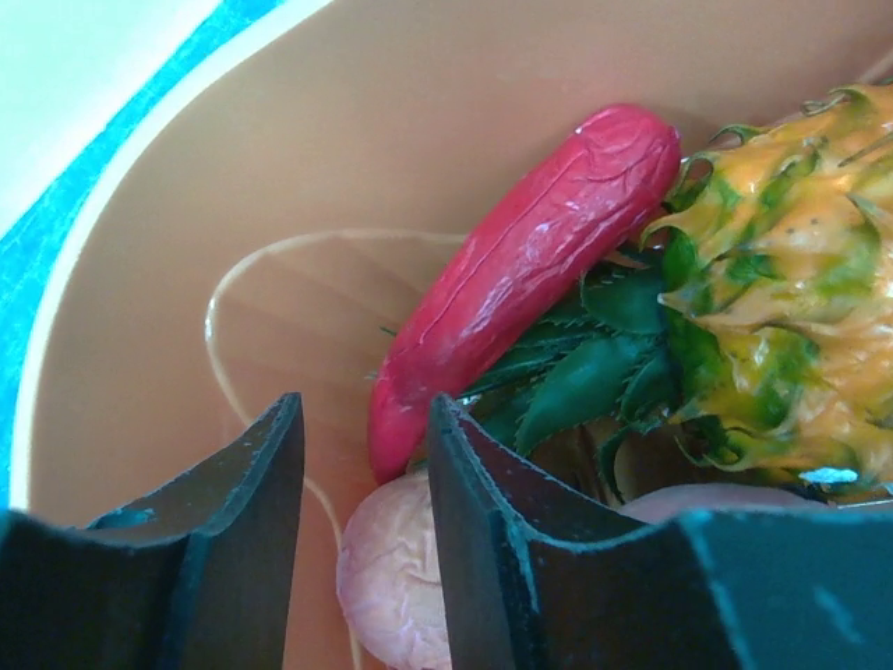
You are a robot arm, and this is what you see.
Name the horizontal side of the gripper, as seen in the picture, where the red chilli is.
a. right
b. left
Answer: a
What camera-frame translation would place the red chilli located at x=585, y=198 exactly where the pineapple located at x=779, y=335 is (left/right, up/down, forward/back)?
a. 28 millimetres to the left, 32 millimetres up and 27 millimetres back
b. 28 millimetres to the right, 32 millimetres up and 27 millimetres back
c. 28 millimetres to the left, 32 millimetres down and 27 millimetres back
d. 28 millimetres to the right, 32 millimetres down and 27 millimetres back
Answer: d
